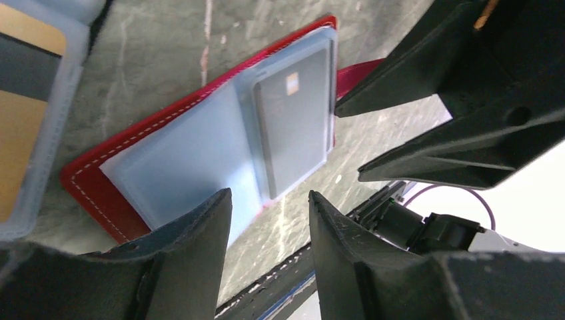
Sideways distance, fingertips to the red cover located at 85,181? Around 6.5 centimeters to the left.
